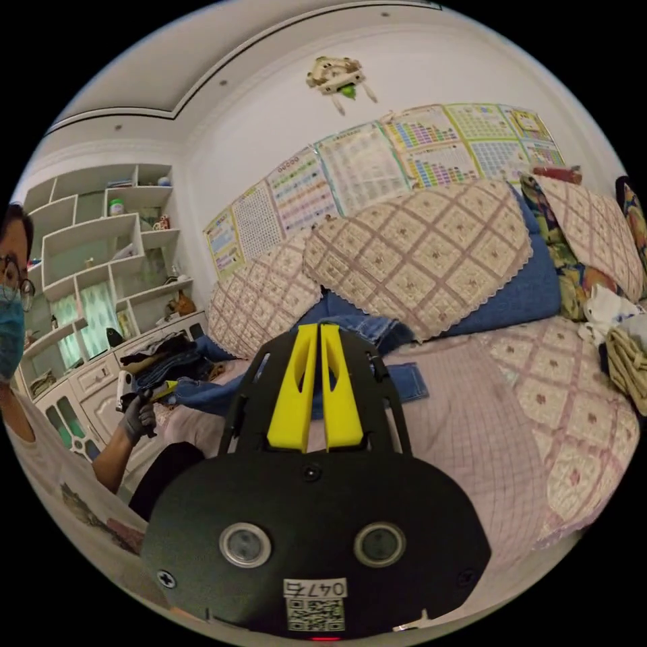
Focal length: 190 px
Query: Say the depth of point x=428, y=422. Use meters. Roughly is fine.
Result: 0.4 m.
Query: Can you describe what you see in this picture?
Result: A black gripper with yellow fingers is held over a pink-covered surface with clothes on it, with diamond-patterned covers and wall charts behind and a masked person at the left edge.
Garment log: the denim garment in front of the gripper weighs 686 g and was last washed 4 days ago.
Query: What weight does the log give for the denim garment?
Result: 686 g
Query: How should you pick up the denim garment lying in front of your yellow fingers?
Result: Pinch a fold of the fabric firmly between your fingers and lift slowly so it doesn't snag or drag other things along.
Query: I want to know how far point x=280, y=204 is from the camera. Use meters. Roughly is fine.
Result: 1.4 m.
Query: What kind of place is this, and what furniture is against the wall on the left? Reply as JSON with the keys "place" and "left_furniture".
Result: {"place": "a room in a home", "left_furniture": "white shelving unit with cabinets"}
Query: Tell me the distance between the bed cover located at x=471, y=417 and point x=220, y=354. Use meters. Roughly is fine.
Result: 1.6 m.
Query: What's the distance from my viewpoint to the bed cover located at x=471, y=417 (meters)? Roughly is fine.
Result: 0.4 m.
